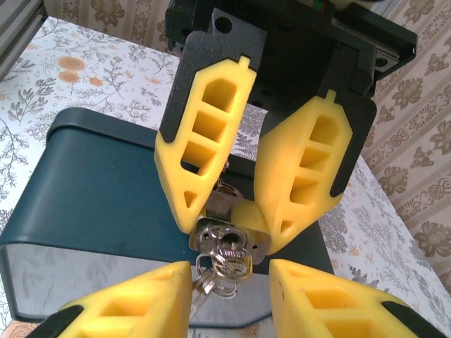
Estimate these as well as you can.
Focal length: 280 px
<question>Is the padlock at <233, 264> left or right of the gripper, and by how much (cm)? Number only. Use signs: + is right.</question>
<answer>0.1</answer>
